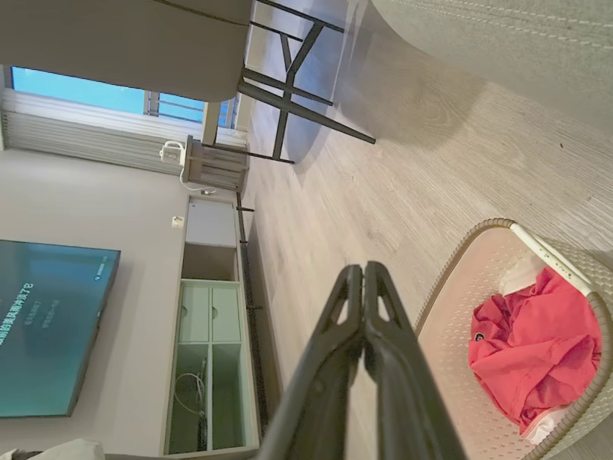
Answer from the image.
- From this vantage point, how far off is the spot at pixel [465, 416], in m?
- around 0.481 meters
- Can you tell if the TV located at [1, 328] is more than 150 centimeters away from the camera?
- yep
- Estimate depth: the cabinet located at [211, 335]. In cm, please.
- around 191.3 centimeters
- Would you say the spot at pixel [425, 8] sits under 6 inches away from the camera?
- nope
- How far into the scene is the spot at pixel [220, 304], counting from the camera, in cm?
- around 206.8 centimeters
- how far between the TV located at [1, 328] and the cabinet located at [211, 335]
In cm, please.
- around 100.1 centimeters
